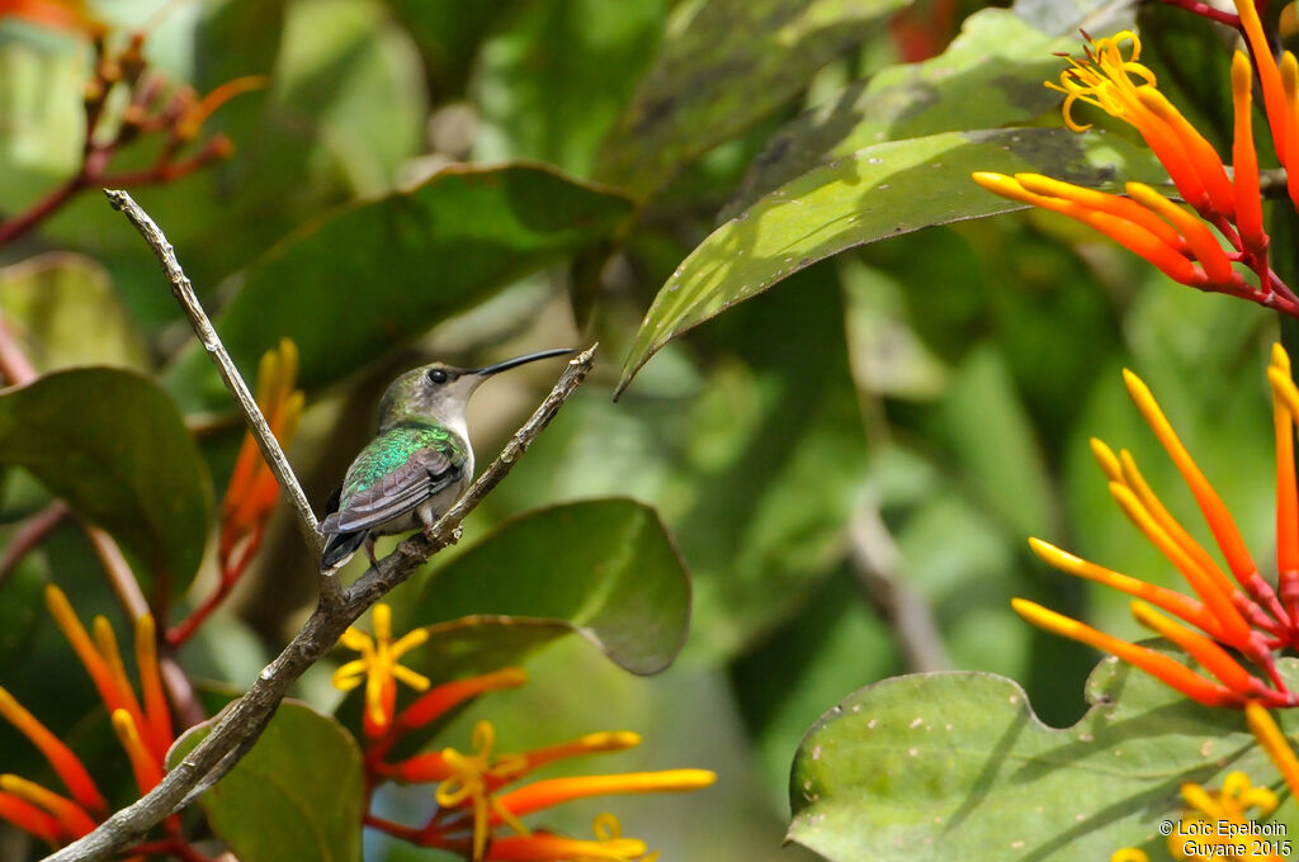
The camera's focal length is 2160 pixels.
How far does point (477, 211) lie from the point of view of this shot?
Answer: 55.7cm.
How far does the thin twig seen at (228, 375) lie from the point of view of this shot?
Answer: 40.5cm.
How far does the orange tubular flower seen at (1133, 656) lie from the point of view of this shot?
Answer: 42.3cm.
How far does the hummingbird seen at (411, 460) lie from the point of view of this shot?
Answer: 48.9cm.
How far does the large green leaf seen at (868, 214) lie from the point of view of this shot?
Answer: 44.7cm.
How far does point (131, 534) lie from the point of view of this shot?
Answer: 55.0cm.
